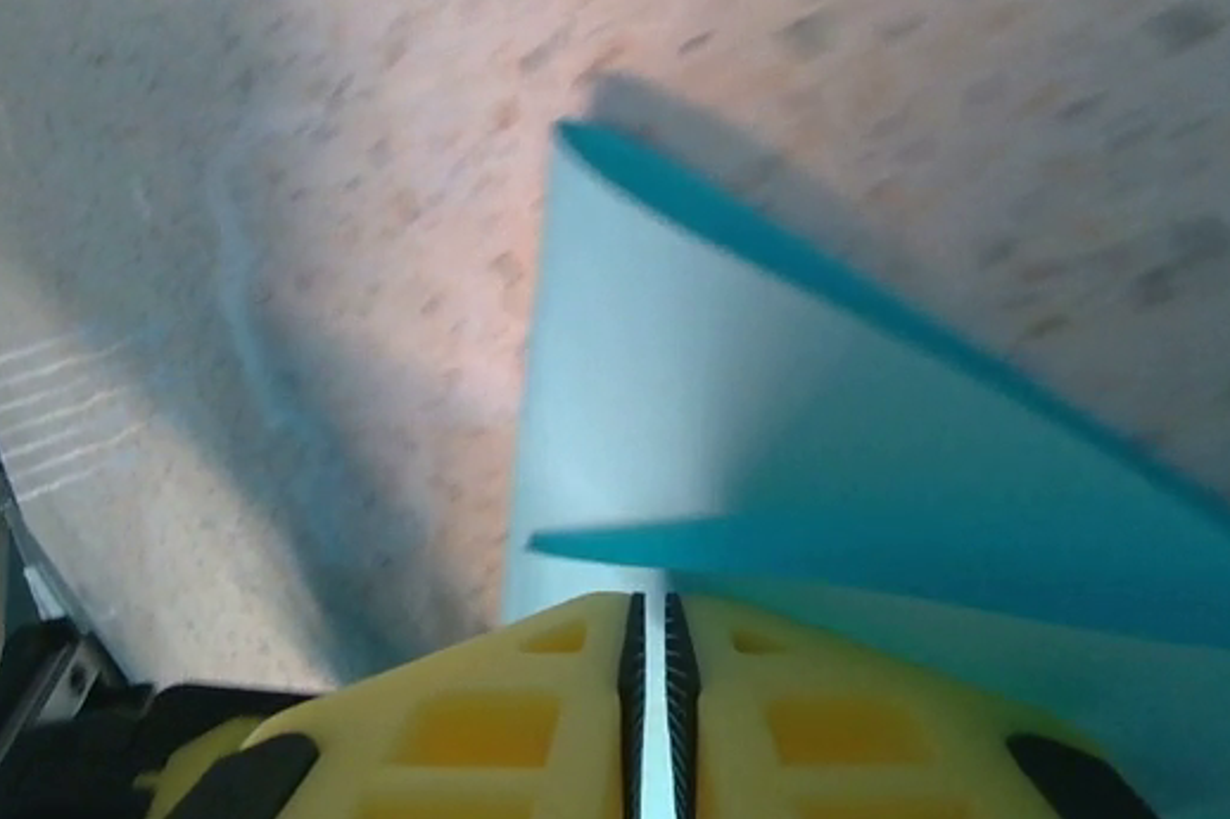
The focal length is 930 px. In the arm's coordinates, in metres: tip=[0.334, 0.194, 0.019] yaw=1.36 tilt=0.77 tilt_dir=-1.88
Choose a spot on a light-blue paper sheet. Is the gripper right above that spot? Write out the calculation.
Light-blue paper sheet: pixel (751, 426)
Spot straight below the gripper: (739, 574)
Gap right in the picture ~ 0.005 m
Gap up in the picture ~ 0.024 m
Picture right, in the arm's axes = (cos(yaw), sin(yaw)) = (cos(1.36), sin(1.36)) = (0.209, 0.978)
Picture up, in the arm's axes = (-sin(yaw), cos(yaw)) = (-0.978, 0.209)
Move = gap right * picture right + gap up * picture up = 0.005 * (0.209, 0.978) + 0.024 * (-0.978, 0.209) = (-0.022, 0.010) m
New position = tip + move = (0.334, 0.194) + (-0.022, 0.010) = (0.312, 0.204) m
Distance to move = sqrt((-0.022)**2 + 0.010**2) = 0.024 m
Lined up (within 0.02 m)? 0.024 >= 0.02, so no
